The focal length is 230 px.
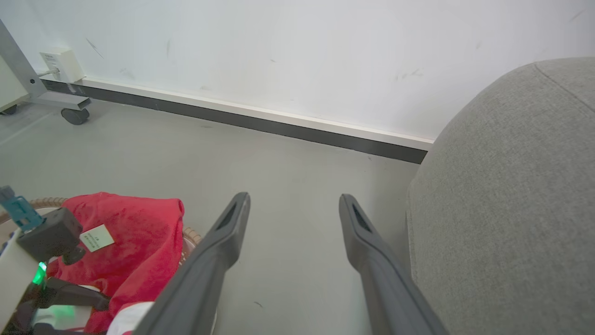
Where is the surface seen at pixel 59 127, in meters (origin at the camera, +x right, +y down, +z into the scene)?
(-0.706, -0.171, 0.639)

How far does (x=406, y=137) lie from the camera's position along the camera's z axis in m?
0.542

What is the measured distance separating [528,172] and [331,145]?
1.605 feet

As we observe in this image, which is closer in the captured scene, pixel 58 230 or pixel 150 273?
pixel 58 230

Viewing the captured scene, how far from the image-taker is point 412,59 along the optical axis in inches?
17.05

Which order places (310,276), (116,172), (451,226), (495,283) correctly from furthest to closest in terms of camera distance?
(116,172) → (310,276) → (451,226) → (495,283)

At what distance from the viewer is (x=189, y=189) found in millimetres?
499

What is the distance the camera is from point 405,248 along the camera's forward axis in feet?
1.328

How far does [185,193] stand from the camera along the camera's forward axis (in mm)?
490

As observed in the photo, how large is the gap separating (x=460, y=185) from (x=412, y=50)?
1.105ft

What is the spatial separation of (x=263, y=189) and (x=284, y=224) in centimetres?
10.3

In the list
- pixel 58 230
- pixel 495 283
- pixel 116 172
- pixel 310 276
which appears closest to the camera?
pixel 495 283

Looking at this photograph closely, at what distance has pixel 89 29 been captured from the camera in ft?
1.897

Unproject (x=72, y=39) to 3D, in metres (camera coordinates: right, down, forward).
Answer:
(-0.654, -0.425, 0.616)

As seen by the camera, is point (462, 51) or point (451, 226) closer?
point (451, 226)

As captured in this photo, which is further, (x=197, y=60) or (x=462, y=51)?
(x=197, y=60)

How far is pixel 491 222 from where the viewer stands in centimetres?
16.4

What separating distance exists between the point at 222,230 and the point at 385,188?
0.496 meters

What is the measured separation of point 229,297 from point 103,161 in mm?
486

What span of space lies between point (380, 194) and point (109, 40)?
816 mm

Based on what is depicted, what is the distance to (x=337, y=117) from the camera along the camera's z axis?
0.565m

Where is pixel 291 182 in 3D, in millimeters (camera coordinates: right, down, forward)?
(-10, -6, 526)

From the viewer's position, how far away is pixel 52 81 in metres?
0.679
